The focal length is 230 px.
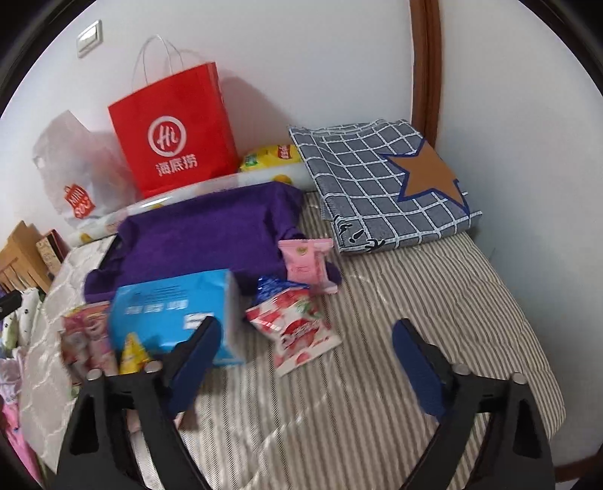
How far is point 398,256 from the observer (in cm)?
29.4

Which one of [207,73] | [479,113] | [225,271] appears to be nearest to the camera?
[225,271]

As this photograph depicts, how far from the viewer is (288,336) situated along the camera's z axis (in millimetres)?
198

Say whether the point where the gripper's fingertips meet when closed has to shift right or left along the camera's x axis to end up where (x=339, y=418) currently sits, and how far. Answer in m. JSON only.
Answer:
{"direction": "right", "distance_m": 0.028}

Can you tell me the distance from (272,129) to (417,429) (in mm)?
584

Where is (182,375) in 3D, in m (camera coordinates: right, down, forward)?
(-0.043, 0.042, 0.066)

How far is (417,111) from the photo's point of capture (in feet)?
1.490

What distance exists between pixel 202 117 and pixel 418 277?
42.7cm

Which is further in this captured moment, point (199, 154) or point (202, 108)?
point (199, 154)

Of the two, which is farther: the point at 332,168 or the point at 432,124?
the point at 432,124

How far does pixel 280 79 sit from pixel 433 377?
55.0 cm

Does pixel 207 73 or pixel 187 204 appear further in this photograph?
pixel 187 204

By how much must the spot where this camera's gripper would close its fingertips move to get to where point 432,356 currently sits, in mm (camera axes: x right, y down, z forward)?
(46, 1, -57)

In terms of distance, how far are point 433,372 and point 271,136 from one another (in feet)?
1.791

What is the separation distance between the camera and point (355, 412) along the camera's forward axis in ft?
0.544

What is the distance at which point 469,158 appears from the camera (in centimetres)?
37.8

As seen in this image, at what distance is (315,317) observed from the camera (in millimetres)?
212

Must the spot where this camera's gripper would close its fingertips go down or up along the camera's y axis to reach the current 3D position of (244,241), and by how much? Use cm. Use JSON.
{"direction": "up", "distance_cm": 5.7}

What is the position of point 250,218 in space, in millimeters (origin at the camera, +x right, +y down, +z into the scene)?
(-89, -60, 360)

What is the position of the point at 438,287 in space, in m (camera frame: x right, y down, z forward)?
(0.163, 0.038, 0.252)

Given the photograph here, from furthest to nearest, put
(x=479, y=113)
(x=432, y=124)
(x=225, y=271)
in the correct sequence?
1. (x=432, y=124)
2. (x=479, y=113)
3. (x=225, y=271)

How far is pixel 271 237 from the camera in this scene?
0.311 meters

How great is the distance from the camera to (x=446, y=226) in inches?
11.72

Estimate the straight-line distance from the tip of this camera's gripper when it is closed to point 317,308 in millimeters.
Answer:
121

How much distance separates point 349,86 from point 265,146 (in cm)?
24.9

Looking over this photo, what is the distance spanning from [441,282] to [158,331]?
31.7cm

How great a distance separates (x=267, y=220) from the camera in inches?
13.58
